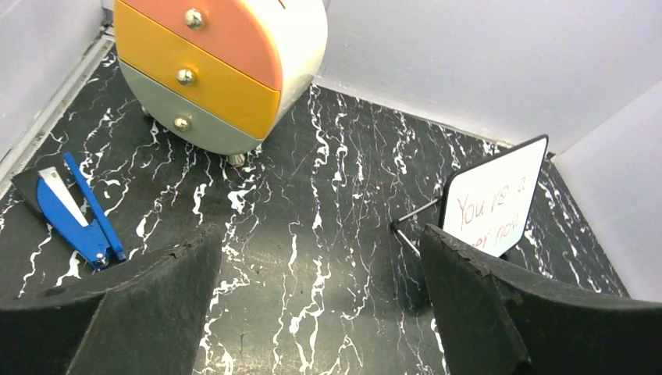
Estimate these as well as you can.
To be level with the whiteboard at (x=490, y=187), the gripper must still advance 8.7 inches.
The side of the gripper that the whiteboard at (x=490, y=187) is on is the right.
